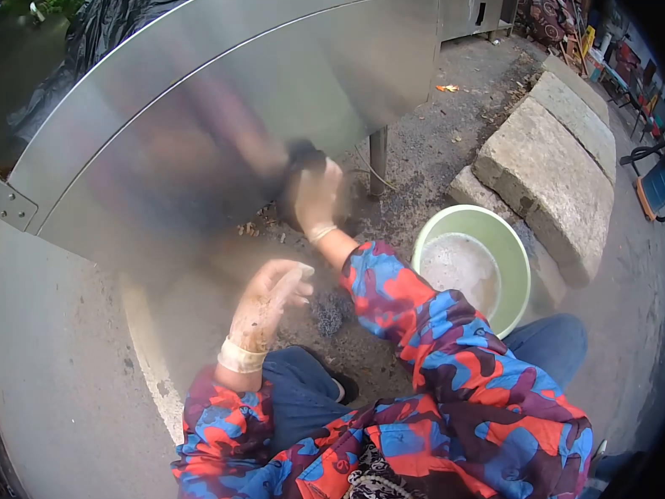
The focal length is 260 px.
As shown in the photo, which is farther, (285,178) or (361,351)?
(361,351)

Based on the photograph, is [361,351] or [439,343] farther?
[361,351]

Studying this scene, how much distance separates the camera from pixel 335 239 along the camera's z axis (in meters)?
0.409

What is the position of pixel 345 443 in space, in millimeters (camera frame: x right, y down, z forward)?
(20, 196, 208)

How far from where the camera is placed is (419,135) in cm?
100.7

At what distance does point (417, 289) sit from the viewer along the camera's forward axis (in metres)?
0.338

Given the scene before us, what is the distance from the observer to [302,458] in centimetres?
23.0

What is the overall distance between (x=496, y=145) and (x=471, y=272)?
1.392 feet

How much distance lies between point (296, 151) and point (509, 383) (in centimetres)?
45.5

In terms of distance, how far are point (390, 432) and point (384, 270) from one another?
0.758 ft

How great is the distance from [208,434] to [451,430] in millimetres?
282

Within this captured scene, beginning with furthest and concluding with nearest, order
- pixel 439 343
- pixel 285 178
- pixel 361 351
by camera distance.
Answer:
pixel 361 351
pixel 285 178
pixel 439 343

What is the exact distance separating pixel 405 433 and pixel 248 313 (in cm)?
20.8

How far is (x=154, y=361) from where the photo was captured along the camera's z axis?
0.818m

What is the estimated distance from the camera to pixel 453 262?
0.646 meters

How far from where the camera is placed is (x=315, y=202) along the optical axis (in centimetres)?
41.9

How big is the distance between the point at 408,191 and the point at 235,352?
834 mm

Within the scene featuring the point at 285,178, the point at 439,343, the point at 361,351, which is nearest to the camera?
the point at 439,343

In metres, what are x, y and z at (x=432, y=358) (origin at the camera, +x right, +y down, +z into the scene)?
(0.113, 0.119, 0.253)

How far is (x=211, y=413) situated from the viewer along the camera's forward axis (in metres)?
0.255

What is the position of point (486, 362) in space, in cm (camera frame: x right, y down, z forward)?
(14.8, 10.4, 19.5)

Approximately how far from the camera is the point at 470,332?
0.256 meters
